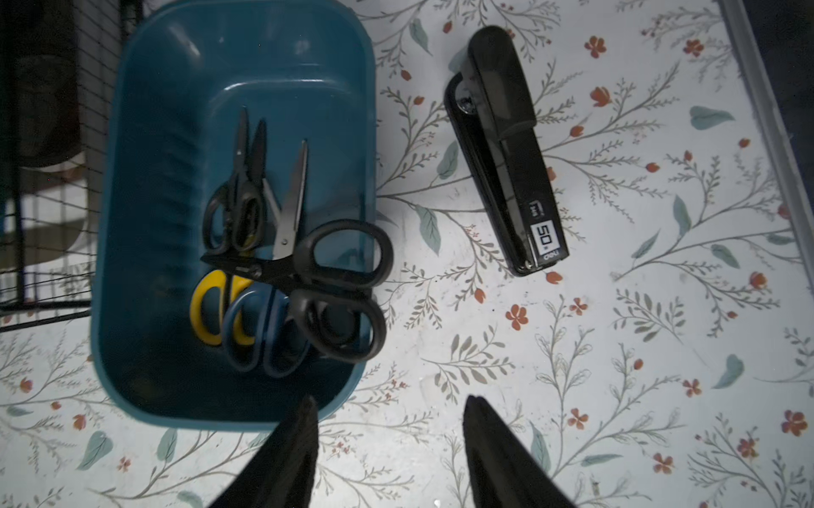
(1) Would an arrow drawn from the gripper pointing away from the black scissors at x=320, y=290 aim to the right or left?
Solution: right
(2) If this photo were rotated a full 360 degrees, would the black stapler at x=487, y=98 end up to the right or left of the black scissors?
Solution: right
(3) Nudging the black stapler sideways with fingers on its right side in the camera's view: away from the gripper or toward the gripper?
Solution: toward the gripper
